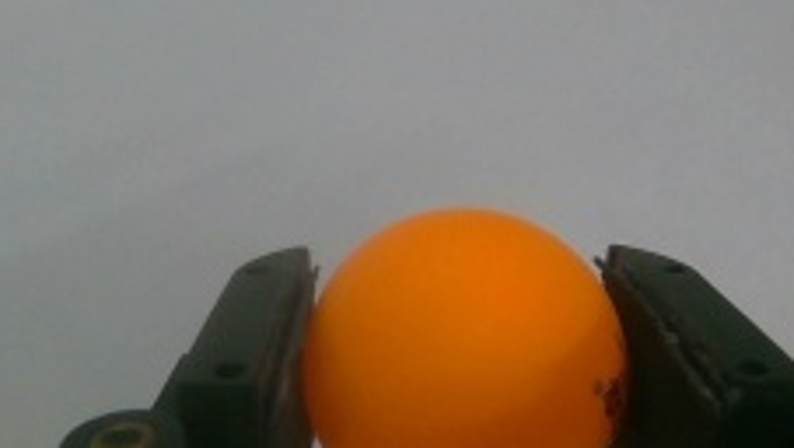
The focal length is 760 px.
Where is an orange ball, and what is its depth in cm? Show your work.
Position in the image: (463, 351)
Opposite edges: (306, 371), (624, 371)
Size in the image = 624 − 306 = 318 px
Actual size ≈ 3.6 cm
Depth = focal length × actual size / size in the image = 760 × 3.6 / 318 = 8.6 cm
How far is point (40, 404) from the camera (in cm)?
15.3
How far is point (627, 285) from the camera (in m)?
0.088
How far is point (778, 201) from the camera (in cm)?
22.6
